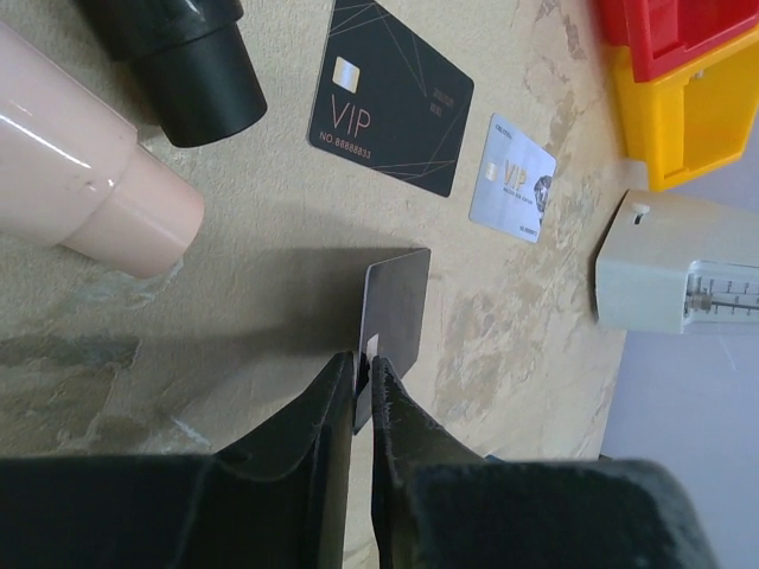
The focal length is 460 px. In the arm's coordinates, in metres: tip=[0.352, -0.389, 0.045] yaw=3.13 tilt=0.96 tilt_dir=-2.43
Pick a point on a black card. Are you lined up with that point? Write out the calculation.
Black card: at (397, 311)
Spot straight below the gripper: (303, 340)
Offset right in the picture ≈ 0.029 m
Offset up in the picture ≈ 0.009 m
Picture right, in the arm's axes = (cos(yaw), sin(yaw)) = (cos(3.13), sin(3.13)) = (-1.000, 0.012)
Picture up, in the arm's axes = (-sin(yaw), cos(yaw)) = (-0.012, -1.000)
Move = offset right × picture right + offset up × picture up = 0.029 × (-1.000, 0.012) + 0.009 × (-0.012, -1.000) = (-0.029, -0.009) m
Target = tip + move = (0.352, -0.389) + (-0.029, -0.009) = (0.323, -0.398) m
Distance to move = √((-0.029)² + (-0.009)²) = 0.030 m
Lined up (within 0.02 m)? 0.030 ≥ 0.02, so no
